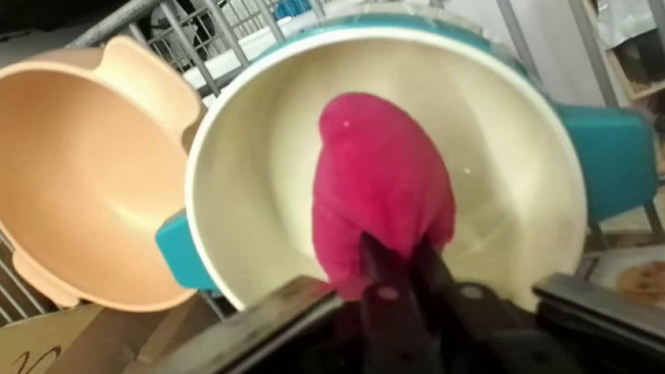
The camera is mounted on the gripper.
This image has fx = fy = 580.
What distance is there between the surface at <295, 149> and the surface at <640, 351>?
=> My estimate is 12.4 centimeters.
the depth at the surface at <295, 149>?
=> 20.1 centimeters from the camera.
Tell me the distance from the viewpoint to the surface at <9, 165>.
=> 24.0 centimeters from the camera.
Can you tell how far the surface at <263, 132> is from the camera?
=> It's 19.4 centimeters away.
